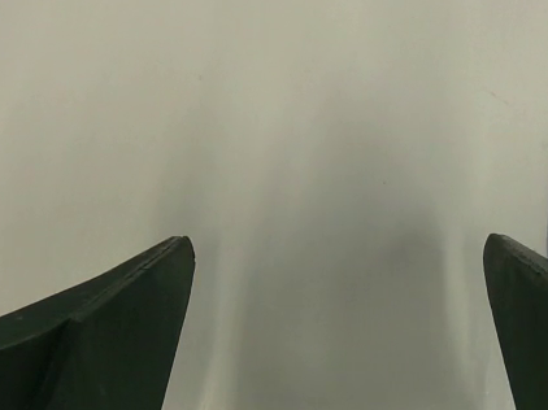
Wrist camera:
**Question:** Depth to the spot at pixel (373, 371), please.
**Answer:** ~6.6 inches

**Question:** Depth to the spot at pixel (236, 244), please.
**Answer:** ~7.4 inches

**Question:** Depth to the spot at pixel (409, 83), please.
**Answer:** ~7.6 inches

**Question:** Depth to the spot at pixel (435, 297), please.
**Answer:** ~6.7 inches

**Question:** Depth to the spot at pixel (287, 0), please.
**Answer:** ~8.3 inches

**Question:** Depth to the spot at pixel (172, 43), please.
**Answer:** ~8.5 inches

